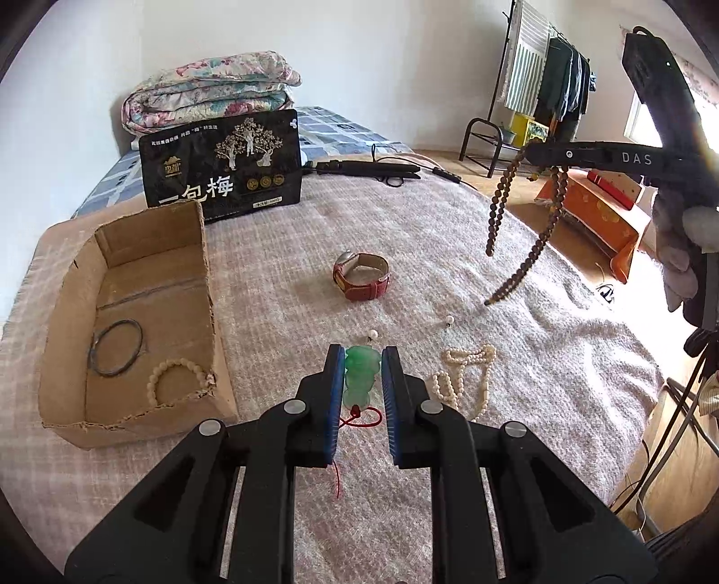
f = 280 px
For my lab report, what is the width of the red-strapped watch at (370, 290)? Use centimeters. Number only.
5.7

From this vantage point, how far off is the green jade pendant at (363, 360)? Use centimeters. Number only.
11.7

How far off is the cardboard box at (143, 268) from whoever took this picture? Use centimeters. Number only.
26.5

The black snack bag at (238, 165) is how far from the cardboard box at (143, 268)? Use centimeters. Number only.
19.3

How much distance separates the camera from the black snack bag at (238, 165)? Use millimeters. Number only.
341

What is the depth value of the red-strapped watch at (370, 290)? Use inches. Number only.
10.8

